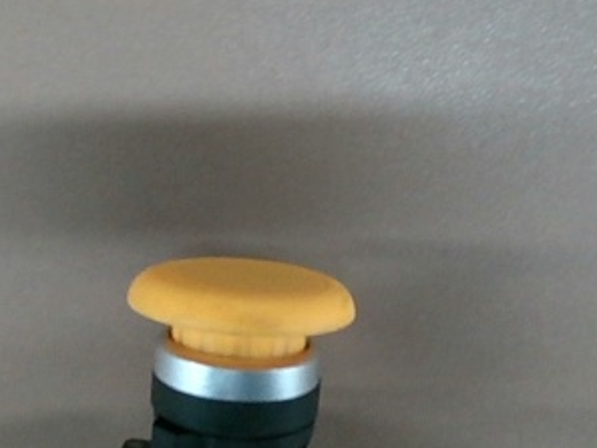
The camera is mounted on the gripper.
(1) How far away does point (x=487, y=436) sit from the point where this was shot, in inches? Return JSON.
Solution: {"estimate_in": 7.2}
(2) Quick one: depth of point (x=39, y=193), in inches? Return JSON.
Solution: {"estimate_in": 7.1}
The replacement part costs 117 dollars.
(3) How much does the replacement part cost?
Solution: 117 dollars
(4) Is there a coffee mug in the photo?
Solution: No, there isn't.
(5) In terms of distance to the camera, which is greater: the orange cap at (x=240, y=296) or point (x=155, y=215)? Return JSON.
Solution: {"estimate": "point (x=155, y=215)"}
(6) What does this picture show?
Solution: A yellow-orange mushroom-shaped push button with a silver ring and a black base, in front of a plain greyish surface.
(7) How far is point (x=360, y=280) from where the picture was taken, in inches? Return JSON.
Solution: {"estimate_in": 7.1}
